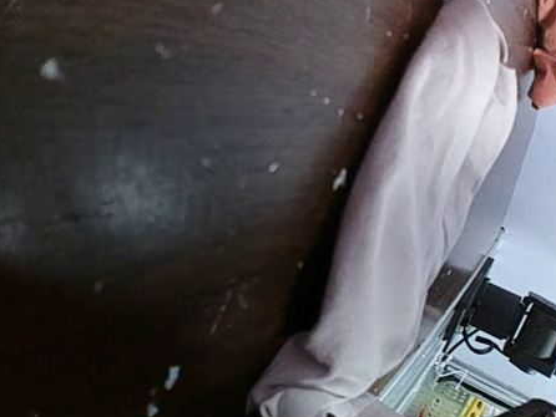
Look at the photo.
Question: How far away does the point at <414, 70> sit from the point where this was shot (inches)? Answer in JSON.
Answer: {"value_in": 3.5}

Question: How far away does the point at <221, 228> sit from the point where this was shot (inches)? Answer in JSON.
Answer: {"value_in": 2.4}

Question: How far away does the point at <534, 220> sit from the point where this was shot (inches)? Answer in JSON.
Answer: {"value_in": 25.2}

Question: How far away does the point at <335, 67> sit from the point where this was shot (inches)? Answer in JSON.
Answer: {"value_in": 2.7}

